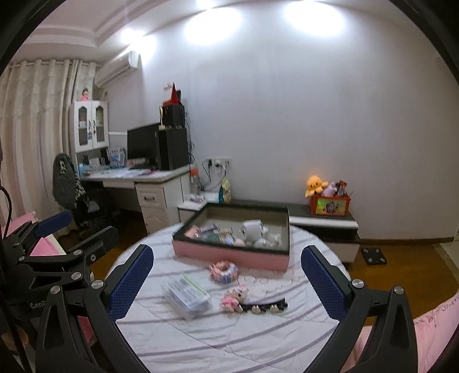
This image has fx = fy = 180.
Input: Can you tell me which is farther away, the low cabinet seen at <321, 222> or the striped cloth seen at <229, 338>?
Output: low cabinet
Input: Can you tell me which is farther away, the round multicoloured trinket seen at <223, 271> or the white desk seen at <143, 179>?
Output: white desk
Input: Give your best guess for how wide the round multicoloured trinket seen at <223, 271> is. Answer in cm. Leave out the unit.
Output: 6.0
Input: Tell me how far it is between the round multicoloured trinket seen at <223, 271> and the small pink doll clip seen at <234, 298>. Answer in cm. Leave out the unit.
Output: 8.3
